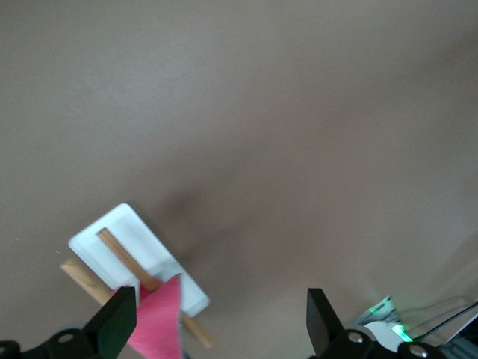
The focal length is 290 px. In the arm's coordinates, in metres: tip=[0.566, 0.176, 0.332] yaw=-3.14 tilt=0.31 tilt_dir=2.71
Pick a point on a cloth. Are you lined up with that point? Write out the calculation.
Cloth: pixel (154, 336)
Where the gripper would land: (178, 179)
Offset right in the image ≈ -0.052 m
Offset up in the image ≈ -0.177 m
Image right, in the arm's axes = (cos(yaw), sin(yaw)) = (cos(-3.14), sin(-3.14)) = (-1.000, -0.002)
Image up, in the arm's axes = (-sin(yaw), cos(yaw)) = (0.002, -1.000)
Move = offset right * image right + offset up * image up = -0.052 * (-1.000, -0.002) + (-0.177) * (0.002, -1.000) = (0.052, 0.177) m
Target = tip + move = (0.566, 0.176) + (0.052, 0.177) = (0.618, 0.353) m
Distance to move = sqrt(0.052^2 + 0.177^2) = 0.184 m
Lined up (within 0.02 m)? 0.184 >= 0.02, so no
